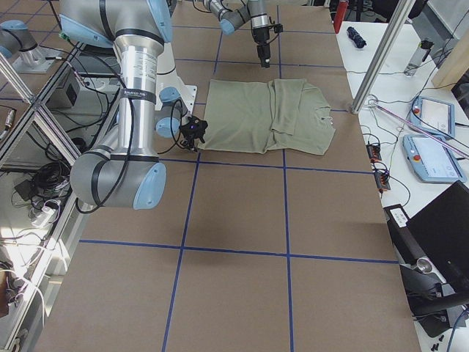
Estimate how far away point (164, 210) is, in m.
1.107
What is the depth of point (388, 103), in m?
1.640
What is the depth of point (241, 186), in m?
1.178
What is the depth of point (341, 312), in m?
0.896
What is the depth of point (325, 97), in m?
1.500
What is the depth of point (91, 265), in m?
0.981
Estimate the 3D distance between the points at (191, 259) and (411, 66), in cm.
186.9
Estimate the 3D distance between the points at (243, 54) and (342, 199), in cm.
113.3
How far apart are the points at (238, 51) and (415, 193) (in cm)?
131.3
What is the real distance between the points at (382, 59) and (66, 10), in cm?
116.6
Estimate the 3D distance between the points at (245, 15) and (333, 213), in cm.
99.0
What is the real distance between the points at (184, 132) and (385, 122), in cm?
115.7
